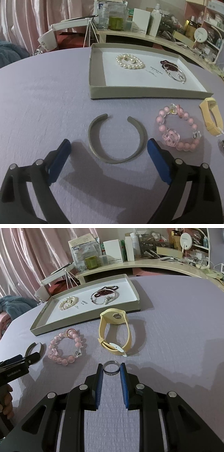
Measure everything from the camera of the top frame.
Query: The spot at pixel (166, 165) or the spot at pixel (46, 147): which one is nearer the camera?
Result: The spot at pixel (166, 165)
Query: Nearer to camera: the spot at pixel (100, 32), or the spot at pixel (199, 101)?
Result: The spot at pixel (199, 101)
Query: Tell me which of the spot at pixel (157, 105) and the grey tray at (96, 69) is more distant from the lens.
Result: The grey tray at (96, 69)
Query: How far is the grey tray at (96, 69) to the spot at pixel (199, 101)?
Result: About 24.9 cm
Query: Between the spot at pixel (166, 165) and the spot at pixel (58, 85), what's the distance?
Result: About 20.2 cm
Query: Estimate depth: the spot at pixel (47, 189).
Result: About 4.1 cm
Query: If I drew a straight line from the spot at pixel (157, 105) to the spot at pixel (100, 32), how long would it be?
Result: About 54.3 cm
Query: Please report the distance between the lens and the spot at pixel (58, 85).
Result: About 17.6 cm
